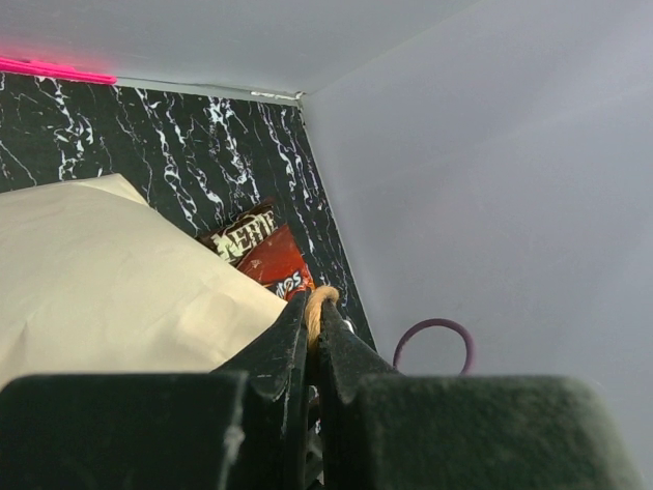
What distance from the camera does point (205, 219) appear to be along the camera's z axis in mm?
616

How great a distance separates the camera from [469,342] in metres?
0.843

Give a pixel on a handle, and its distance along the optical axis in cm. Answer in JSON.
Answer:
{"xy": [323, 297], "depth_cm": 13.2}

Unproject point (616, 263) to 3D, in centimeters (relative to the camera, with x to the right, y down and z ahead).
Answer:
(48.3, 3.1, 67.8)

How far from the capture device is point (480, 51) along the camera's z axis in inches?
29.05

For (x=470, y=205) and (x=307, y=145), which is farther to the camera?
(x=307, y=145)

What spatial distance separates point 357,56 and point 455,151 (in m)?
0.275

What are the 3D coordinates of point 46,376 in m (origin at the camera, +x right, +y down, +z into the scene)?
(-0.023, 0.011, 0.032)

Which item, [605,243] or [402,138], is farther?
[402,138]

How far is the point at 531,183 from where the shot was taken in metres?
0.727

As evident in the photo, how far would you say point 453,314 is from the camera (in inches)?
33.49

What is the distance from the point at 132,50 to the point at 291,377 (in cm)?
58.7

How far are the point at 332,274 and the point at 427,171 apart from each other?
28.5 cm

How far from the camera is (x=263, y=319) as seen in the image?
0.282 m

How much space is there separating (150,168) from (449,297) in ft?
2.024

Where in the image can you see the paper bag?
(97,266)

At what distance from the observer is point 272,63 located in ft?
2.359

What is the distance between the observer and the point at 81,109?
0.499 m

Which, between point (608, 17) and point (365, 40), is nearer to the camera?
point (608, 17)
